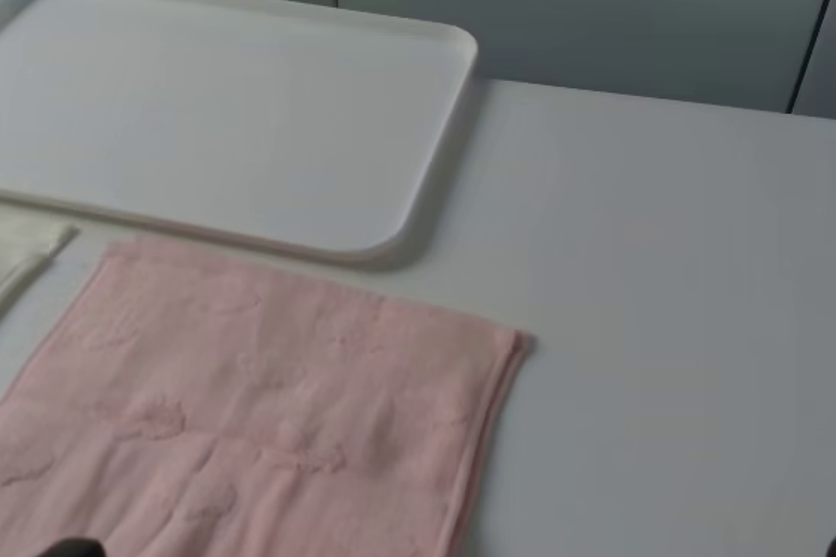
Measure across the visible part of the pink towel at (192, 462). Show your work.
Physical size ≈ 24.0 cm
Edges: (1, 402), (451, 545)
Apparent size = √((451 - 1)² + (545 - 402)²) = 472 px
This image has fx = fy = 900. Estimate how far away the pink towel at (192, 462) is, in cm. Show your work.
Depth = focal length · physical size / apparent size = 900 · 24.0 / 472 = 45.8 cm
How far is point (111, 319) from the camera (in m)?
0.50
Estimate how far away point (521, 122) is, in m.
0.62
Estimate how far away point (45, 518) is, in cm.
41.3
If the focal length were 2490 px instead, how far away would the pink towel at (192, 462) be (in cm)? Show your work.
Depth = focal length · physical size / apparent size = 2490 · 24.0 / 472 = 126.6 cm
